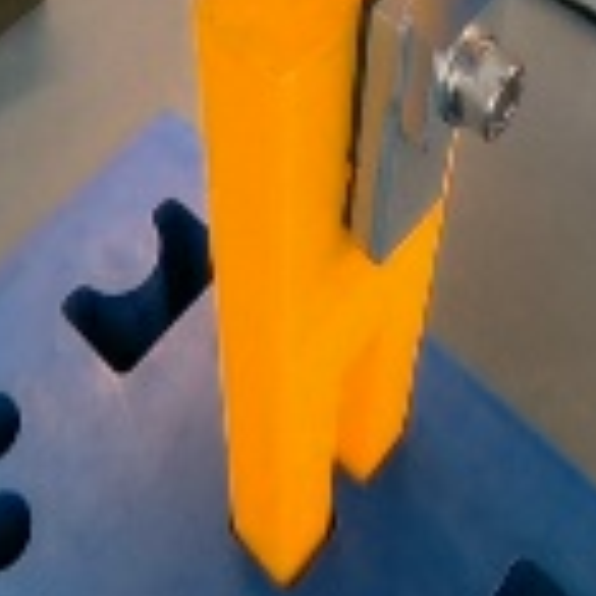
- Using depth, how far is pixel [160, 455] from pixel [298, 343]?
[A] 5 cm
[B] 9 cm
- B
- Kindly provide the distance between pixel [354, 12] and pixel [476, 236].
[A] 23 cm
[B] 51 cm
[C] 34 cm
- A
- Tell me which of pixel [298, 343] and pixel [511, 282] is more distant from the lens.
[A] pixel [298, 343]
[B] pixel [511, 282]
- B
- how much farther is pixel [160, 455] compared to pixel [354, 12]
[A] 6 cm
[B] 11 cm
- B
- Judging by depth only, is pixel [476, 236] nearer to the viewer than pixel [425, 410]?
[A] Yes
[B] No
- B
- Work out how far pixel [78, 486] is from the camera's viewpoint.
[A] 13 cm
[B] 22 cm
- B
